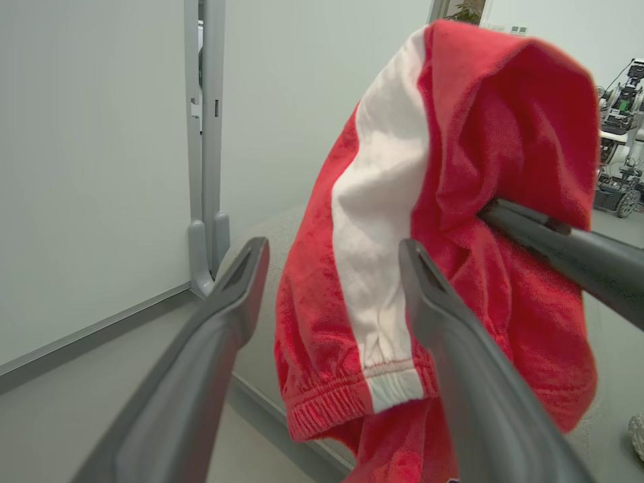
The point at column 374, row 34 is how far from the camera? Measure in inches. 40 in, roughly.
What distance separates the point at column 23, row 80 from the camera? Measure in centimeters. Estimated at 42 cm.
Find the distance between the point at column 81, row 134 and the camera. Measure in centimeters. Its depth is about 50 cm.
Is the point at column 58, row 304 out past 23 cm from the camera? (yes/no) Yes.
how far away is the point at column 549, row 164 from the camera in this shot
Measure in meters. I'd say 0.12 m.
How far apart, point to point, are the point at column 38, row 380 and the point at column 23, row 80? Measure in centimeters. Approximately 52 cm.
